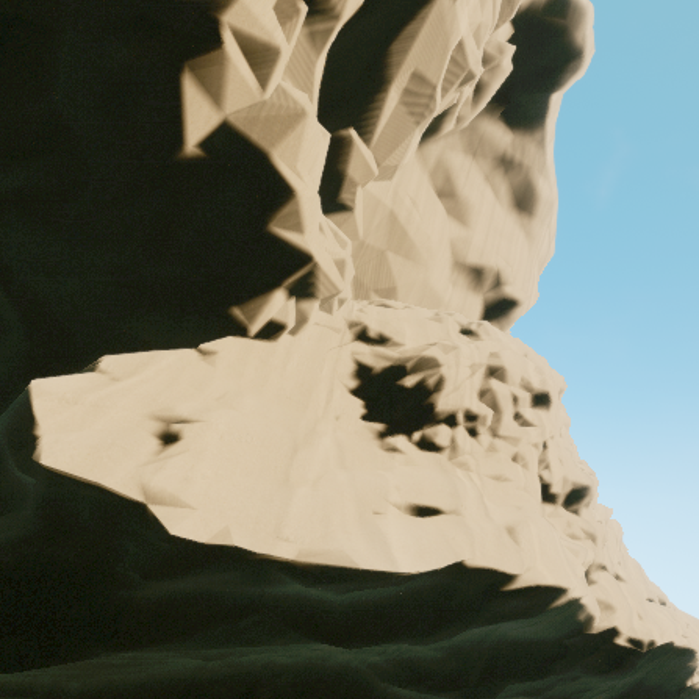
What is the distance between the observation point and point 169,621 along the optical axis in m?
6.15

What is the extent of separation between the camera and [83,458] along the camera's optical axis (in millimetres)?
5850

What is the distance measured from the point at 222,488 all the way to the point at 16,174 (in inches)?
305

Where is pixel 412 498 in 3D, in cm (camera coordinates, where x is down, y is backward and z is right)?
(244, -824, 107)

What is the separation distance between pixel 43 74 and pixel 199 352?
18.3 ft

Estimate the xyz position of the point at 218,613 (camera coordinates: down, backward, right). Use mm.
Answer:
(3214, -6327, -1561)

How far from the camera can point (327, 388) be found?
38.5 ft

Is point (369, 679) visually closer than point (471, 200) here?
Yes

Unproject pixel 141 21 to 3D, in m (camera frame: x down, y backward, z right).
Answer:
(-5.76, -9.00, -3.59)

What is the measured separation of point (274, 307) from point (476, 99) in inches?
617

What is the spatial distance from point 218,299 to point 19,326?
357 centimetres

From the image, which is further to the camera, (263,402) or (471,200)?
(471,200)

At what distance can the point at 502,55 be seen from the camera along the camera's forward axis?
2045 centimetres

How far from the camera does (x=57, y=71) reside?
9.34 m

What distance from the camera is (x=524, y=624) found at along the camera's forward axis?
10.3 m

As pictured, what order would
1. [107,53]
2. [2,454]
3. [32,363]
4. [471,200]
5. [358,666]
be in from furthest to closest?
[471,200]
[358,666]
[32,363]
[107,53]
[2,454]

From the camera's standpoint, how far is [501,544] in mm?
7632

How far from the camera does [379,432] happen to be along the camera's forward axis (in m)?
11.3

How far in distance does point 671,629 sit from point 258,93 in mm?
15901

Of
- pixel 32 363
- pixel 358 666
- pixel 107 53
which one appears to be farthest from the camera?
pixel 358 666

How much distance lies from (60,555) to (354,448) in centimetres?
546

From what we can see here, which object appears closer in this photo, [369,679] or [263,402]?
[263,402]

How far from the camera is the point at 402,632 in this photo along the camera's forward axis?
7373 mm
